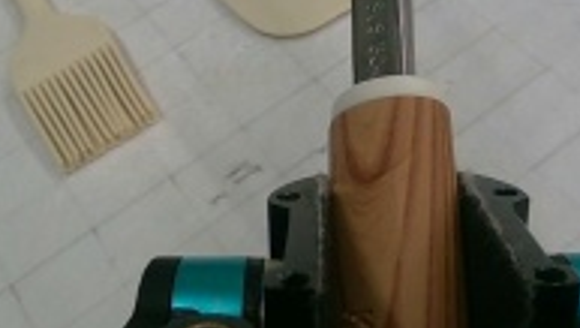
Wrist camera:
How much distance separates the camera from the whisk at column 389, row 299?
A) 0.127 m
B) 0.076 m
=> B)
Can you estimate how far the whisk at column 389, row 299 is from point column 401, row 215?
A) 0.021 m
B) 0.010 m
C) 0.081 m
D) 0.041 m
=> B)
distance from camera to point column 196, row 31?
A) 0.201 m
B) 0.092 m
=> A)
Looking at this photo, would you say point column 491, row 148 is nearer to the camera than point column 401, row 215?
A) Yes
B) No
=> B)
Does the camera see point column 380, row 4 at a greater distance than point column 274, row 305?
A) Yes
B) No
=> A)
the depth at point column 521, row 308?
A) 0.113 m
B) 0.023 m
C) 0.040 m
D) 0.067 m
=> D)
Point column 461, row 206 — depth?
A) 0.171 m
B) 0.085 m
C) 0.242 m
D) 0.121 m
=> B)
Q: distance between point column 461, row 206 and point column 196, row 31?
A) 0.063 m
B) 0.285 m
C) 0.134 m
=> C)
